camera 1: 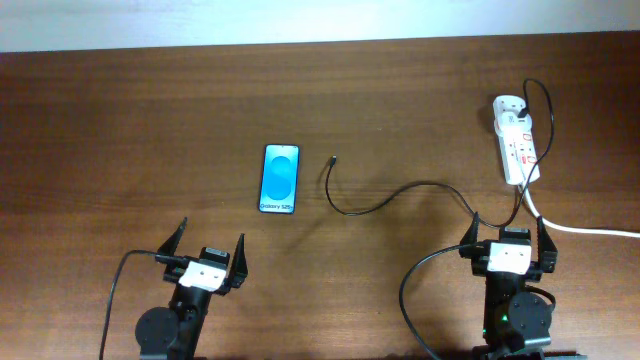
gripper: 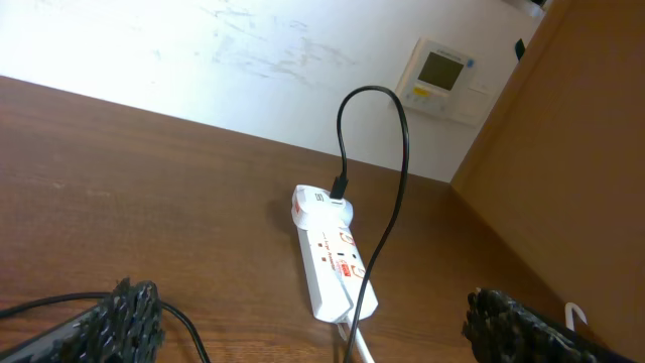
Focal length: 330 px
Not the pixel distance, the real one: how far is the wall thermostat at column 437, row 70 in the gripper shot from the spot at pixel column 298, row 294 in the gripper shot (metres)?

0.512 m

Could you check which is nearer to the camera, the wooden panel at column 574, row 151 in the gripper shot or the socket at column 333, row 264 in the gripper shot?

The socket

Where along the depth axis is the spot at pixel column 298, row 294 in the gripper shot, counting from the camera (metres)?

0.330 m

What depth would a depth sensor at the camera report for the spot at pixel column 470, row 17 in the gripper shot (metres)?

0.600 m

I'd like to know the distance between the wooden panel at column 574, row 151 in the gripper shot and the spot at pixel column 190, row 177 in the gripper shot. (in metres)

0.592 m

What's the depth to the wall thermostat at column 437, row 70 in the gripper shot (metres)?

0.632 m

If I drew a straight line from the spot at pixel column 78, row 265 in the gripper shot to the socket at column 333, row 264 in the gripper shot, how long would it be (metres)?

0.230 m

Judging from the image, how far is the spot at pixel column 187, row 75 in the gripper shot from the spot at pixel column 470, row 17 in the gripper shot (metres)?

0.517 m

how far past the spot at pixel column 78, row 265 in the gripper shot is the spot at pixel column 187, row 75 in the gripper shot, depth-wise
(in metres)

0.275 m

